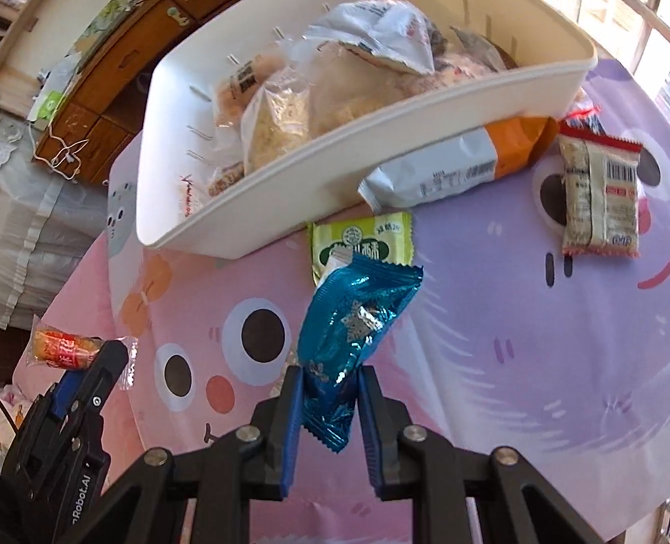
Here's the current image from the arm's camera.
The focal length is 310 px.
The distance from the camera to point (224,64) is 28.3 centimeters.
